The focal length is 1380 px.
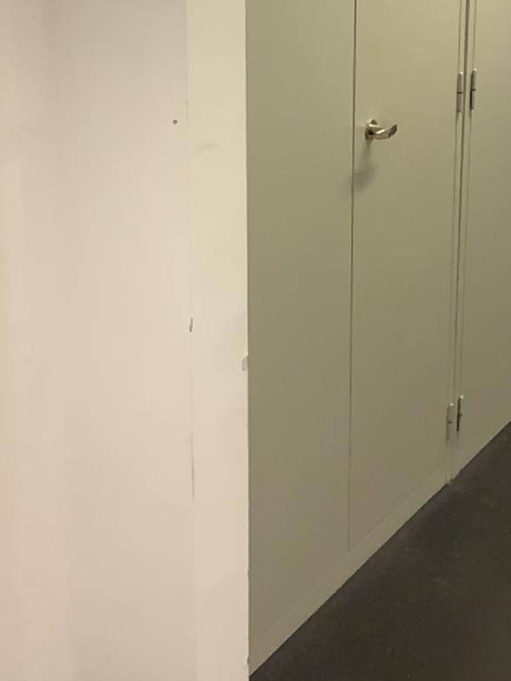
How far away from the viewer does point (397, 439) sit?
310cm

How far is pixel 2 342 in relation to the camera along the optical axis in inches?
86.9

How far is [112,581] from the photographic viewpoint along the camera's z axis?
7.62 feet

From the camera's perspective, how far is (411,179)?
291 centimetres

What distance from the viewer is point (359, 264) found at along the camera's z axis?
2792 millimetres

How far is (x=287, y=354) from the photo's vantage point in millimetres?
2608

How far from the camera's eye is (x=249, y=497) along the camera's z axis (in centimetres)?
255

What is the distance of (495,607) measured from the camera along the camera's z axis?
2.87 metres
